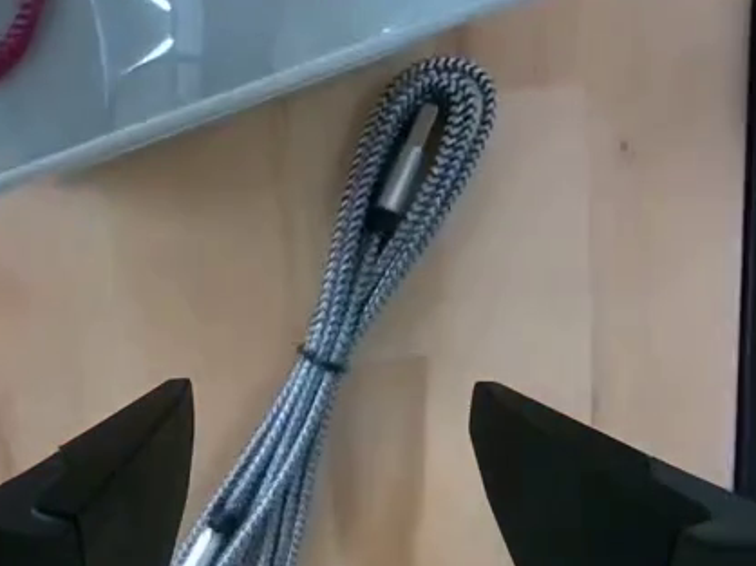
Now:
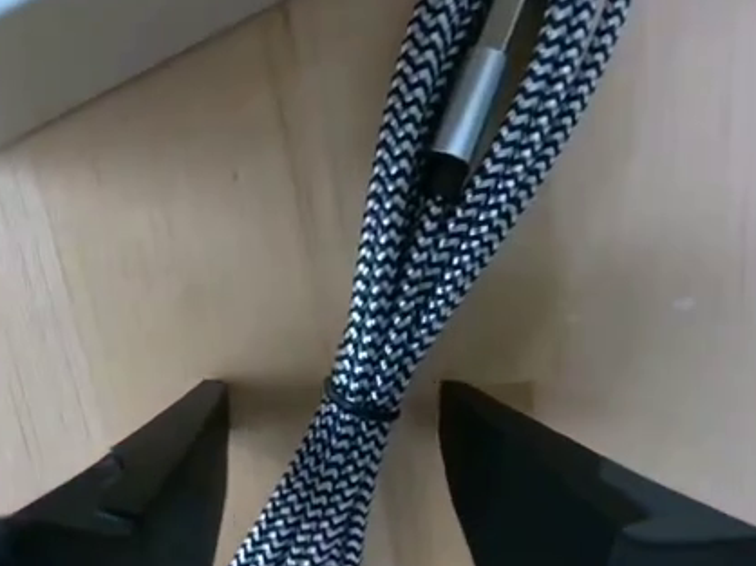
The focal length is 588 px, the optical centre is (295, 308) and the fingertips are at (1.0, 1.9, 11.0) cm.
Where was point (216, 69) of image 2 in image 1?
[236, 134]
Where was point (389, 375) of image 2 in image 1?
[345, 342]
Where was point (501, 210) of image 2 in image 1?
[415, 243]
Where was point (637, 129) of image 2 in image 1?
[499, 192]
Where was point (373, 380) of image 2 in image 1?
[334, 346]
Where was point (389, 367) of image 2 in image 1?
[346, 337]
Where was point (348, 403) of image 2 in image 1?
[316, 361]
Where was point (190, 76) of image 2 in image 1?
[218, 138]
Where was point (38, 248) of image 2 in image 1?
[97, 247]
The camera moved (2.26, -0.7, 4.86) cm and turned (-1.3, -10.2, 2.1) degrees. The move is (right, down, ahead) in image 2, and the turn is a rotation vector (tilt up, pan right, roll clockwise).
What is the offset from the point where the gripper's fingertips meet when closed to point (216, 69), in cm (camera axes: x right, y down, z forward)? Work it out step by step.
Same point in image 1: (236, 134)
Lens distortion: small
Corrected for the turn = (236, 134) rotated by (1.3, 10.2, -2.1) degrees = (334, 120)
Shift in x = 334 − 216 = 118 px
Pixels from centre = 334 − 295 = 39 px
Depth = (focal length × move right − pixels from centre × move ahead) / shift = (588 × 2.26 − 39 × 4.86) / 118 = (1328.88 − 189.54) / 118 = 1139.34 / 118 = 9.7 cm
Right of the camera = (x − centre x) × depth / focal length = (216 − 295) × 9.7 / 588 = -1.3 cm
Down from the camera = (y − centre y) × depth / focal length = (69 − 308) × 9.7 / 588 = -3.9 cm
From the fingertips = (right, down, depth) − fingertips = (-1.3, -3.9, 9.7) − (1.0, 1.9, 11.0) = (-2.3, -5.8, -1.3) cm
Between the fingers? no
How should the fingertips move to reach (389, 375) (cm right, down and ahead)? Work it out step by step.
Same point in image 1: (345, 342)
Lens distortion: small
Corrected for the turn = (345, 342) rotated by (1.3, 10.2, -2.1) degrees = (454, 326)
Shift in x = 454 − 389 = 65 px
Pixels from centre = 454 − 295 = 159 px
Depth = (focal length × move right − pixels from centre × move ahead) / shift = (588 × 2.26 − 159 × 4.86) / 65 = (1328.88 − 772.74) / 65 = 556.14 / 65 = 8.6 cm
Right of the camera = (x − centre x) × depth / focal length = (389 − 295) × 8.6 / 588 = 1.4 cm
Down from the camera = (y − centre y) × depth / focal length = (375 − 308) × 8.6 / 588 = 1.0 cm
From the fingertips = (right, down, depth) − fingertips = (1.4, 1.0, 8.6) − (1.0, 1.9, 11.0) = (0.4, -0.9, -2.4) cm
Between the fingers? maybe
